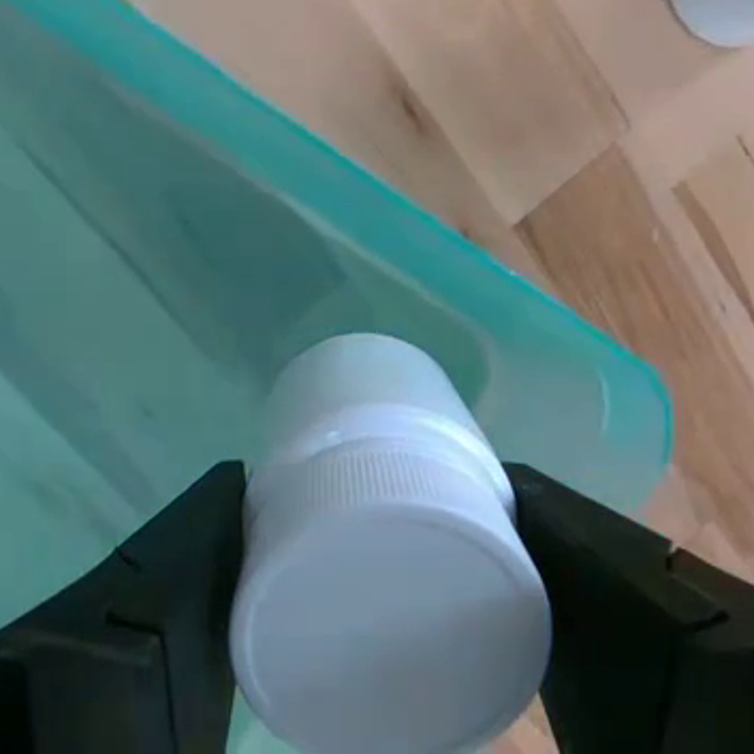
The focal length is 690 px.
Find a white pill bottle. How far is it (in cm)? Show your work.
Pixel: (374, 517)
Opposite edges: (246, 543), (522, 543)
Size in the image = 522 − 246 = 276 px
Actual size ≈ 3.0 cm
Distance = focal length × actual size / size in the image = 690 × 3.0 / 276 = 7.5 cm
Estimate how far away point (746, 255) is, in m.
0.200
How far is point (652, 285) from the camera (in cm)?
19.8
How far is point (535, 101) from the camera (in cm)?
18.3
